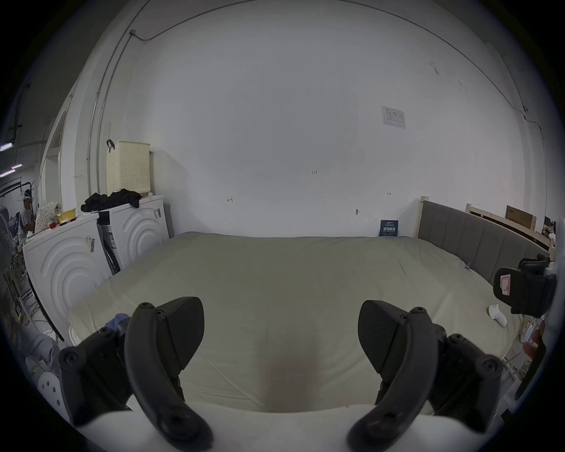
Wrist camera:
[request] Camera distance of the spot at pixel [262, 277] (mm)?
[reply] approximately 697 millimeters
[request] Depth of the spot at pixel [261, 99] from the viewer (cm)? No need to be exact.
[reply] approximately 101 centimeters
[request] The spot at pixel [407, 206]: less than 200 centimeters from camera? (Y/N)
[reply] Y
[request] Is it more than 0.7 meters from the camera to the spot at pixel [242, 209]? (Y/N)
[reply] Y
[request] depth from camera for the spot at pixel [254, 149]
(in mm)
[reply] approximately 1129 millimeters
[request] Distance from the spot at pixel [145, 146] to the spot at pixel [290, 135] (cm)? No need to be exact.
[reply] approximately 126 centimeters
